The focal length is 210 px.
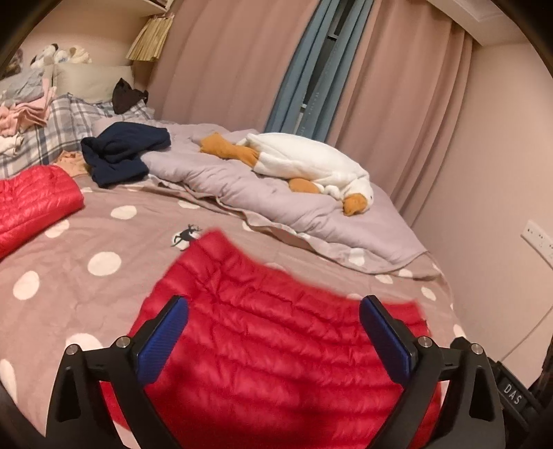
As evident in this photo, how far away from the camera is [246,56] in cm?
102.8

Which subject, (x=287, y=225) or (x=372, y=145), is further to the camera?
(x=372, y=145)

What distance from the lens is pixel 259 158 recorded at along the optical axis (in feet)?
2.420

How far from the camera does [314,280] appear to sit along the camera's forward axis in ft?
1.521

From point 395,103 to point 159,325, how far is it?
158.5 centimetres

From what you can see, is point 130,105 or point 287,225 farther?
point 130,105

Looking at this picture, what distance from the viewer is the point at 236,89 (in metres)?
1.160

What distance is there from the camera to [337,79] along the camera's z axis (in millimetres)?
1032

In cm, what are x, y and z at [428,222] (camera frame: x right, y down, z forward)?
(112.8, -10.0, 128.1)

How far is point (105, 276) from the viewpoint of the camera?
0.911ft

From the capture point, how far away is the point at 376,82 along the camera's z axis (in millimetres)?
997

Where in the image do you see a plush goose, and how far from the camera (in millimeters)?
(311, 166), 746 millimeters

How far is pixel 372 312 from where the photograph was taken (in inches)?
3.79

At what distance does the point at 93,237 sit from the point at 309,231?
55.3cm

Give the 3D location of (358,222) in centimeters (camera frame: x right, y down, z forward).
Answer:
(29.2, -4.8, 71.1)

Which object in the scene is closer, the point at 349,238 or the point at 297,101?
the point at 349,238

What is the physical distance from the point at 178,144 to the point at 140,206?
51.1 centimetres

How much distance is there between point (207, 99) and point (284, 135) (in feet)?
2.802

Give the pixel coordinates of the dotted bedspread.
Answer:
(86,290)
